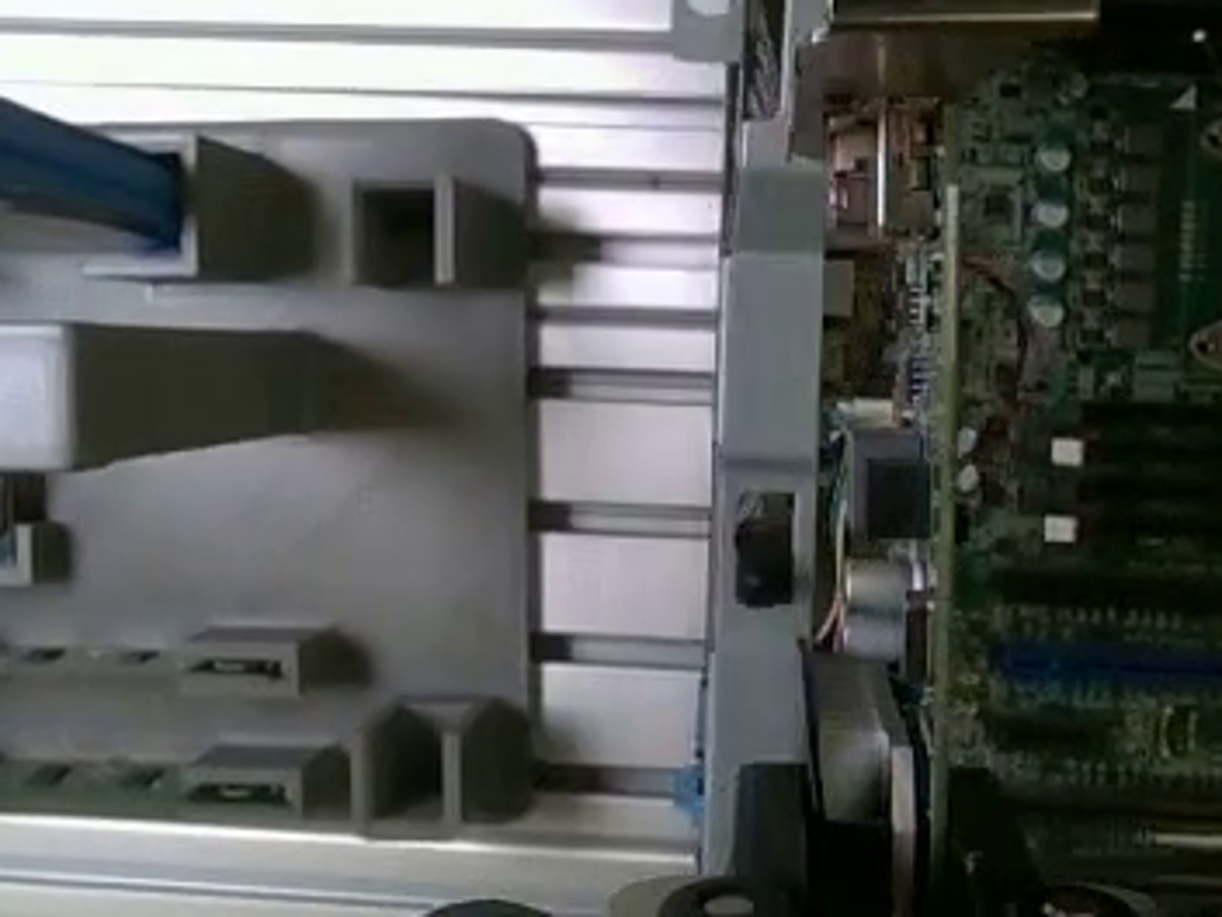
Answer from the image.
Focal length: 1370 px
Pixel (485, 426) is 0 centimeters above the work surface.
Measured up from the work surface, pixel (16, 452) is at 15 centimeters.
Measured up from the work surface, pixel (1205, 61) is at 2 centimeters.
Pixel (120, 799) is 2 centimeters above the work surface.
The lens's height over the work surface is 40 centimeters.
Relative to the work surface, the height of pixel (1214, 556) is 2 centimeters.
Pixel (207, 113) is 0 centimeters above the work surface.
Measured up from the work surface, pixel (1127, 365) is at 2 centimeters.
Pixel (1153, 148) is 3 centimeters above the work surface.
